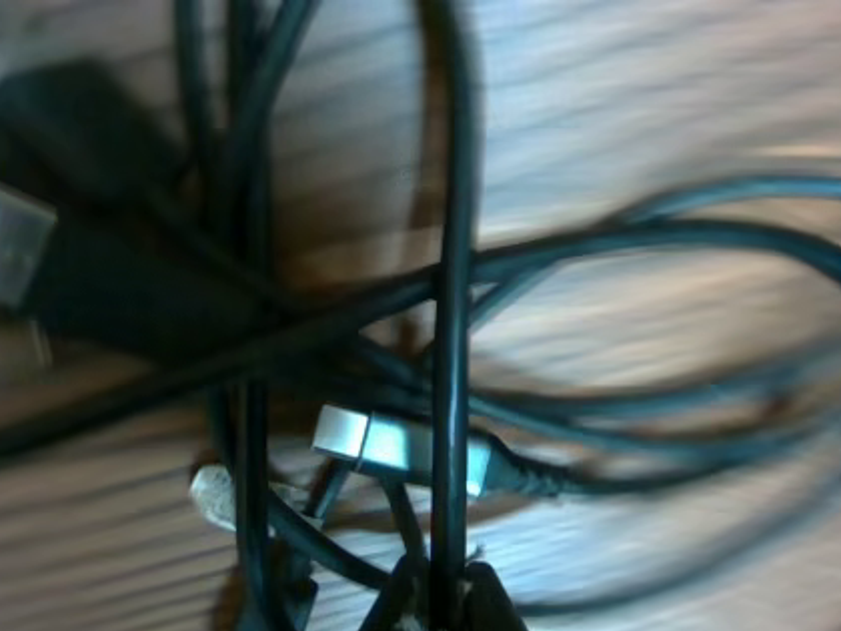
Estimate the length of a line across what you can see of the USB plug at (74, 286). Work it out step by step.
Actual span ≈ 1.8 cm
Edge pixels: (54, 334), (101, 225)
Span in the image = √((101 - 54)² + (334 - 225)²) = 119 px
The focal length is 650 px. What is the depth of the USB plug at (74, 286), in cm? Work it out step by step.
Depth = focal length × actual span / span in the image = 650 × 1.8 / 119 = 9.8 cm
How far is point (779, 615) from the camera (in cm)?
14.3
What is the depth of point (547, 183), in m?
0.104
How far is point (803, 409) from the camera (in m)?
0.127
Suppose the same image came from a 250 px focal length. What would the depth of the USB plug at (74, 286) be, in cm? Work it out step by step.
Depth = focal length × actual span / span in the image = 250 × 1.8 / 119 = 3.8 cm
